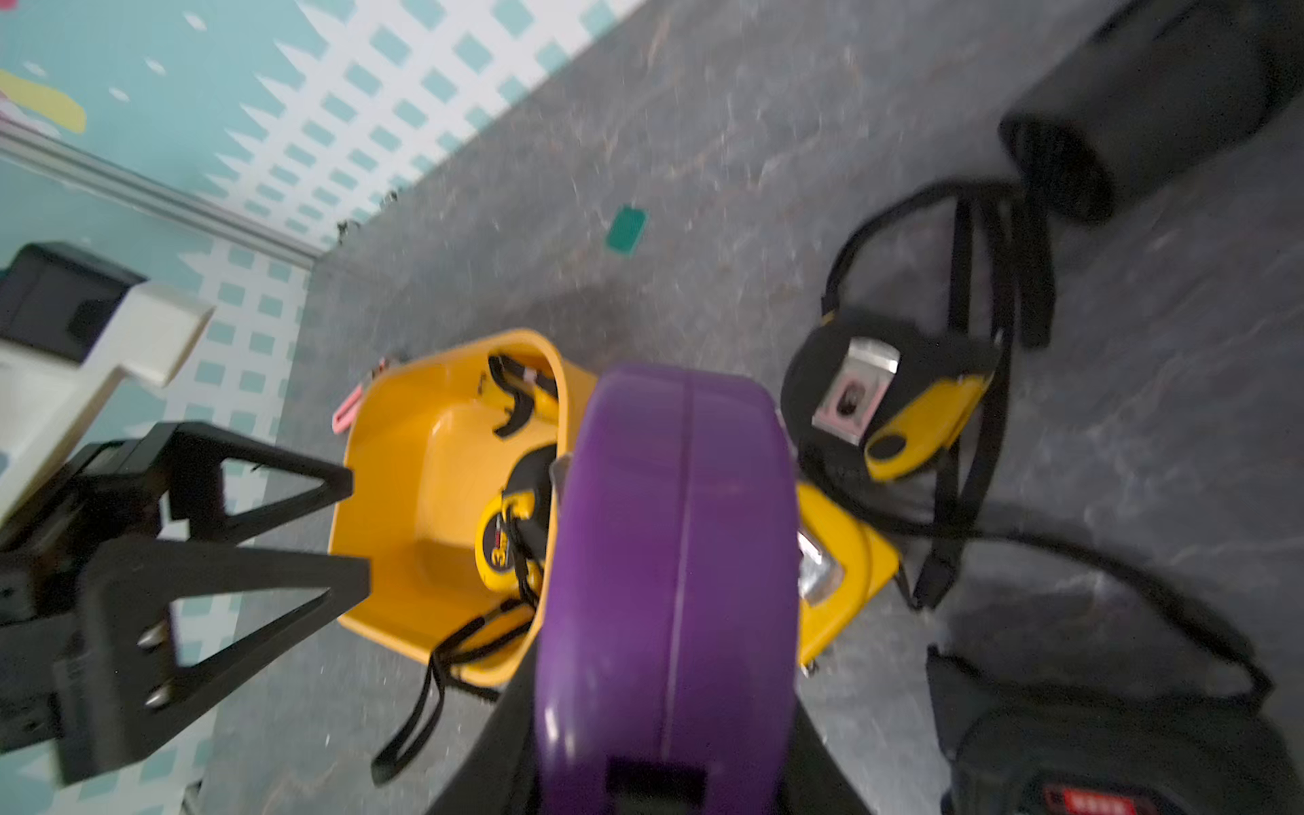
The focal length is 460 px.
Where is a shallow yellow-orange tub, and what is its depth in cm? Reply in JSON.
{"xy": [428, 456], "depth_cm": 39.9}
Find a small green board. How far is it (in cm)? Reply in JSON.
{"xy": [631, 219], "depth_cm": 31.0}
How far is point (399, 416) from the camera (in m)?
0.38
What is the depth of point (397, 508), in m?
0.38
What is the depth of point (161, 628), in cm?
15.4
